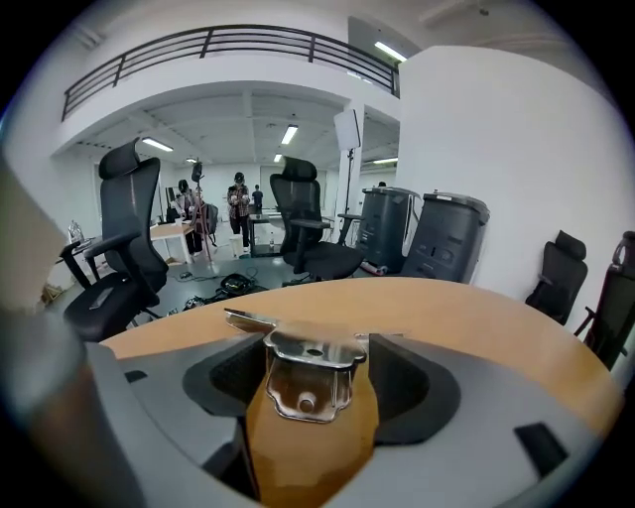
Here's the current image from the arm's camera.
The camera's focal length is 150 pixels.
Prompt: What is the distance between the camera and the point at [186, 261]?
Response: 1.87 m

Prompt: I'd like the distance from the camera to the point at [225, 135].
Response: 2.76 m

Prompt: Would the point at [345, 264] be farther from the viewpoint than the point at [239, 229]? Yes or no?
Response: no

